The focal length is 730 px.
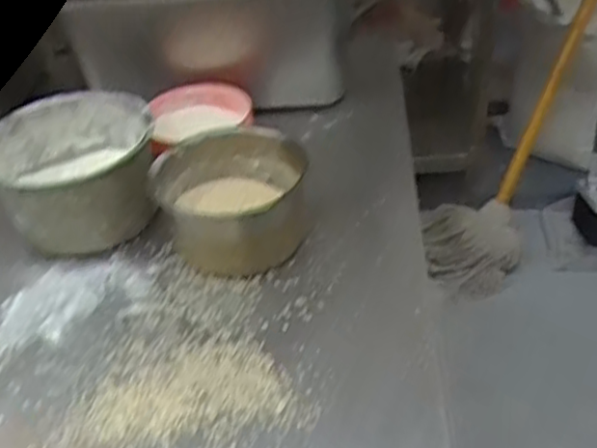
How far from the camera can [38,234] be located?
2.138ft

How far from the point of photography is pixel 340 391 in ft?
1.696

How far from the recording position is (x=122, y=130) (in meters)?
0.730

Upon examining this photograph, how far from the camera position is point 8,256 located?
0.665 meters

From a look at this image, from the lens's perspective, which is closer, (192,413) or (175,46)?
(192,413)

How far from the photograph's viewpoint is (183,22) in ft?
2.622

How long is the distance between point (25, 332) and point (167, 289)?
117 millimetres

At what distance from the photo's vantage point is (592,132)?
1620 mm

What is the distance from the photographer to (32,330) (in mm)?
587

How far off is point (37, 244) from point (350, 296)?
292mm

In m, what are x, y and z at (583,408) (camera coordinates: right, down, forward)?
(0.728, 0.471, 1.838)

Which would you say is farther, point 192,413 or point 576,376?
point 576,376

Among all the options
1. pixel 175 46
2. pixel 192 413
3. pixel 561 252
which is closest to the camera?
pixel 192 413

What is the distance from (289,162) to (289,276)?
112 mm

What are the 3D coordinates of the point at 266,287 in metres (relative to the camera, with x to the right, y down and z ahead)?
(-0.027, 0.053, 0.607)

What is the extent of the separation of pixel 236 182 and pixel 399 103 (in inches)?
9.63

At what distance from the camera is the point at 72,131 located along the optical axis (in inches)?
28.90

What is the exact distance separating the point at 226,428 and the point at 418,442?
0.430ft

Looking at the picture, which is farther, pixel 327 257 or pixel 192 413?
pixel 327 257

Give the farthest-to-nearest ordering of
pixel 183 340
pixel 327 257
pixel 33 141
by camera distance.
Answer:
pixel 33 141 → pixel 327 257 → pixel 183 340

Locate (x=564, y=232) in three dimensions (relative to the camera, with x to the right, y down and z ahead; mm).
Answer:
(622, 19, 1685)

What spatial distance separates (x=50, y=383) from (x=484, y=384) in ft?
5.355

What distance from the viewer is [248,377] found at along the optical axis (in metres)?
0.534
